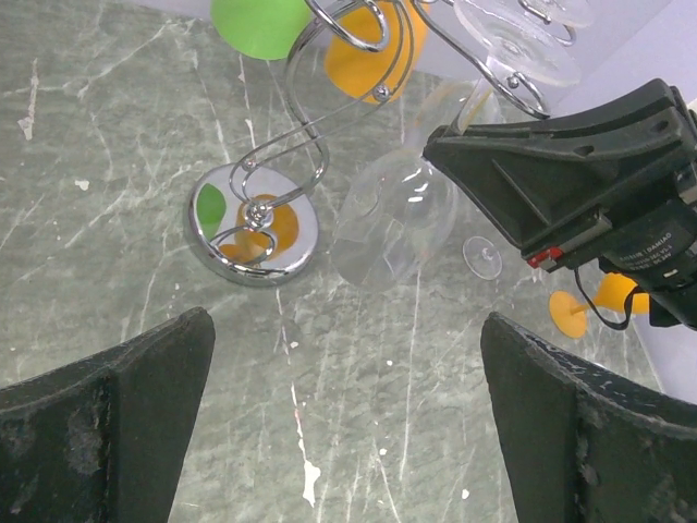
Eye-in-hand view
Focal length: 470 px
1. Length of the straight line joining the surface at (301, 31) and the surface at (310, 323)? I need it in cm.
28.0 cm
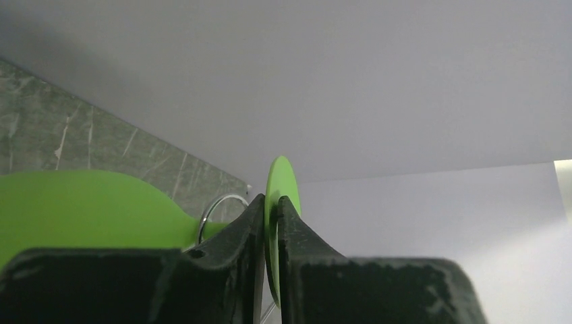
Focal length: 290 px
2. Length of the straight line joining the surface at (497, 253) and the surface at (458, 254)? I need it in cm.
9.2 cm
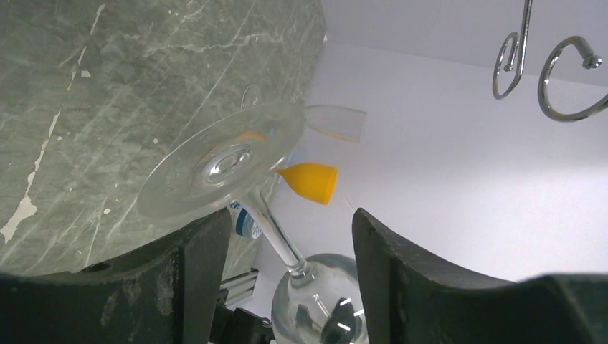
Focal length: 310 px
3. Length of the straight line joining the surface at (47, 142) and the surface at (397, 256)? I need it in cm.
29.4 cm
